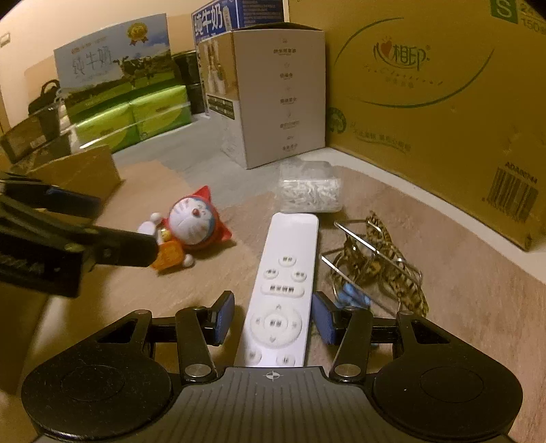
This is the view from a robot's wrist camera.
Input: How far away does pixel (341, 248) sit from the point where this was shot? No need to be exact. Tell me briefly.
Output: Around 8 inches.
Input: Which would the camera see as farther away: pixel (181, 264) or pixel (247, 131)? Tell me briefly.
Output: Pixel (247, 131) lies farther out.
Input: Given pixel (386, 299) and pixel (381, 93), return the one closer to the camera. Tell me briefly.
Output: pixel (386, 299)
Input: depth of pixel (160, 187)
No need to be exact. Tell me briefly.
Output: 12 inches or so.
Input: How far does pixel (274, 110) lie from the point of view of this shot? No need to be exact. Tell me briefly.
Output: It's roughly 11 inches from the lens.
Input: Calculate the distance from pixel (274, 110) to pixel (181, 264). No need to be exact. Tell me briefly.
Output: Close to 8 inches.
